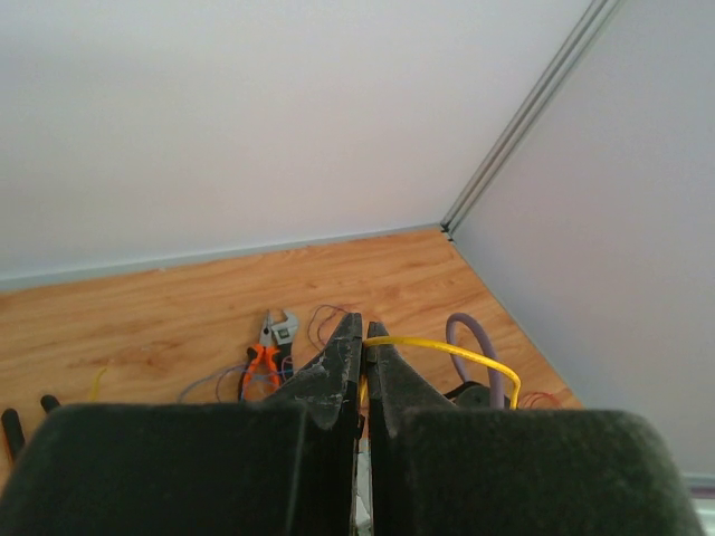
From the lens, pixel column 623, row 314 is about 816 mm away.
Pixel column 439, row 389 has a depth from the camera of 722 mm.
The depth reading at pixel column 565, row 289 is 897 mm.
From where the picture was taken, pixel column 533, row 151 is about 903 mm away.
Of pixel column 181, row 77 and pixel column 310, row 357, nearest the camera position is pixel column 181, row 77.
